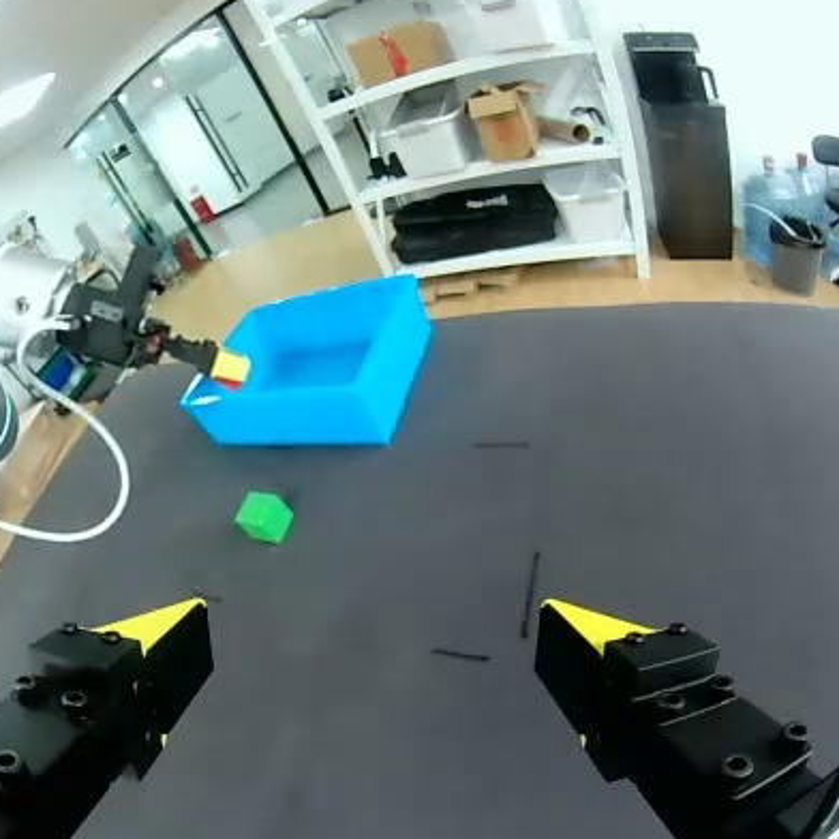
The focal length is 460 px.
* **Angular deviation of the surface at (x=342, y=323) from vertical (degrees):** 5°
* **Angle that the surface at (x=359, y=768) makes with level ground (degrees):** 0°
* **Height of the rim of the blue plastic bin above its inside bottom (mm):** 71 mm
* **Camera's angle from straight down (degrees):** 48°
